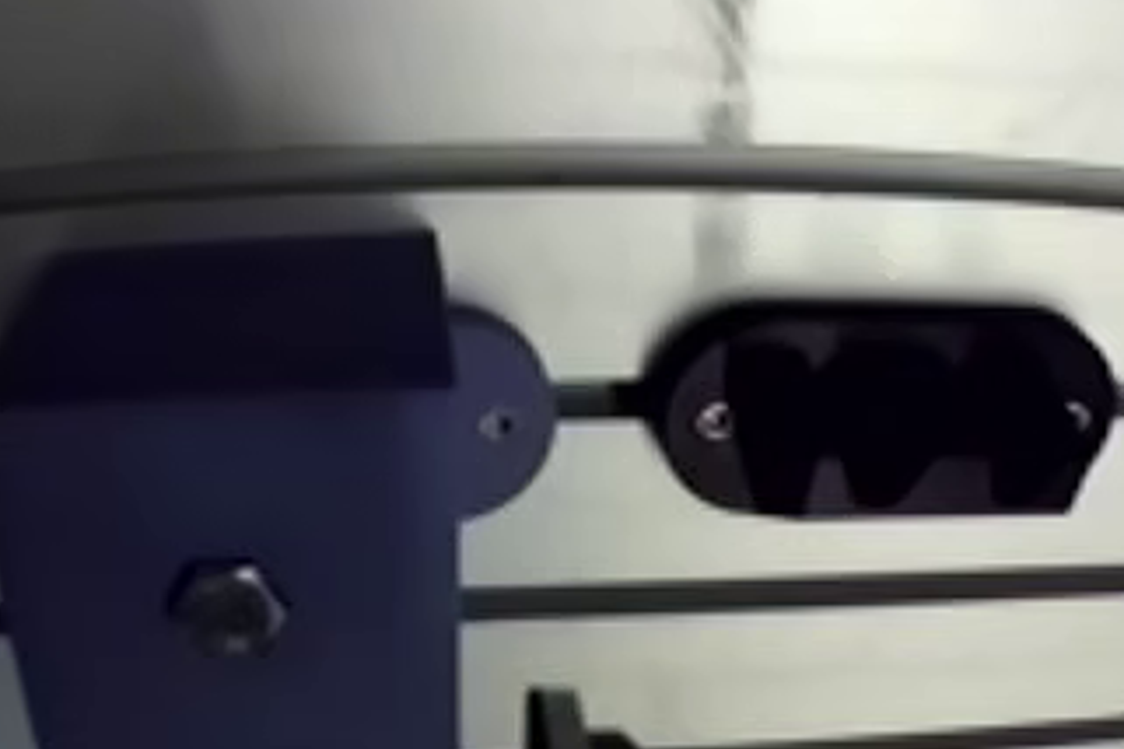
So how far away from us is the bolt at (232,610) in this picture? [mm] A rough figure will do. 211
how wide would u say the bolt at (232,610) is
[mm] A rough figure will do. 18
